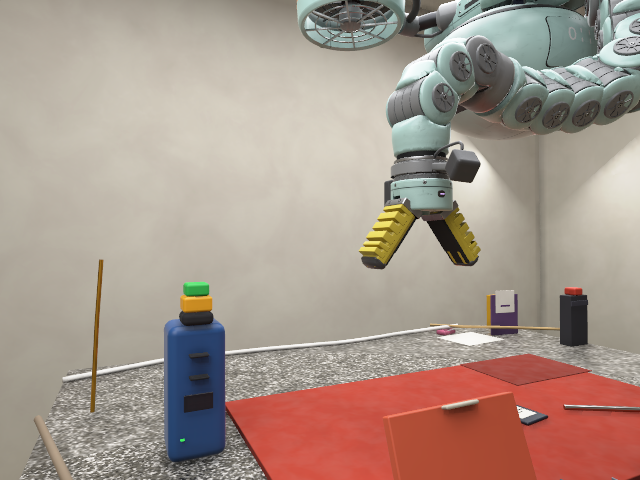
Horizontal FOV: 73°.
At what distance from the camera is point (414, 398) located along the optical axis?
43.81 inches

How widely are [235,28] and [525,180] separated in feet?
6.875

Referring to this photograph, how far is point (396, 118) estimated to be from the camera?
50.1 cm

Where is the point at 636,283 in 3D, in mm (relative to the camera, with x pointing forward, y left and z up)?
(2432, -1785, -245)

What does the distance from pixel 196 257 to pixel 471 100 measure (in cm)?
171.0

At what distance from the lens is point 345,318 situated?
2367 millimetres

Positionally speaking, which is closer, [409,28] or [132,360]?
[409,28]

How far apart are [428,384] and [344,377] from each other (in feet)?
0.848

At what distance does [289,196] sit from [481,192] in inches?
51.95

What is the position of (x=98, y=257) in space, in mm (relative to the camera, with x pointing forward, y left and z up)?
(1874, 962, -76)

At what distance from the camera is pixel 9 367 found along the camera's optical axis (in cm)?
173.8

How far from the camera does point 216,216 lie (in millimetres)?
2084

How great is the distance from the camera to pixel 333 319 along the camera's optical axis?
92.01 inches

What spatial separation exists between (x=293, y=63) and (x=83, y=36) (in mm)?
967

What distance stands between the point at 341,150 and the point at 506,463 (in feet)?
6.722

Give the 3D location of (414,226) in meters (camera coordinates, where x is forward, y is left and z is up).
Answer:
(2.563, -0.562, 0.080)

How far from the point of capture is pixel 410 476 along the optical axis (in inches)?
16.04

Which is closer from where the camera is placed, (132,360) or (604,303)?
(132,360)

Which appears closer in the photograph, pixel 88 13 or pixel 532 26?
pixel 532 26

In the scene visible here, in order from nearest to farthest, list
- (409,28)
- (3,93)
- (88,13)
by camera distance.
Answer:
(409,28), (3,93), (88,13)

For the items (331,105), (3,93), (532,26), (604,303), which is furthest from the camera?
(604,303)

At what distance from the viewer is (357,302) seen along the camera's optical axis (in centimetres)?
239.9

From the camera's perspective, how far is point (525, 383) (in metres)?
1.217
